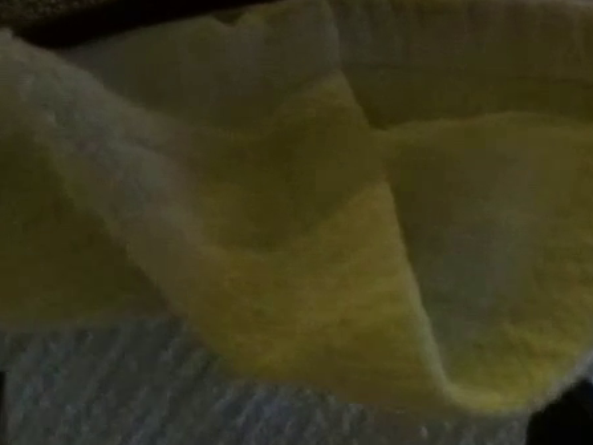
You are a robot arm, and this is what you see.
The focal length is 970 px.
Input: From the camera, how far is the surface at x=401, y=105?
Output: 18 centimeters
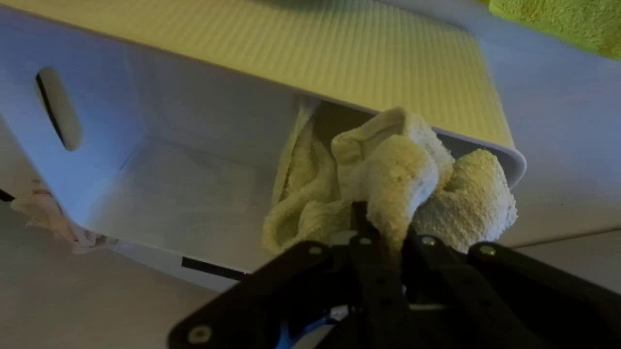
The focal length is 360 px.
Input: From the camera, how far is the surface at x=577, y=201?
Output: 45 centimeters
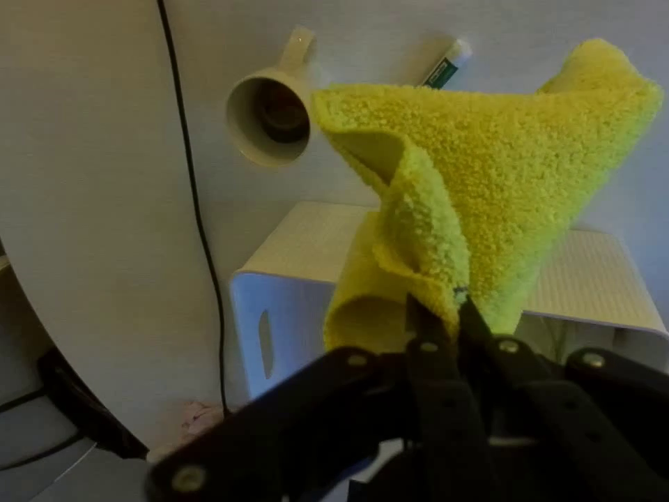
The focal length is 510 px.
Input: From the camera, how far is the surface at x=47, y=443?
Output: 109 centimeters
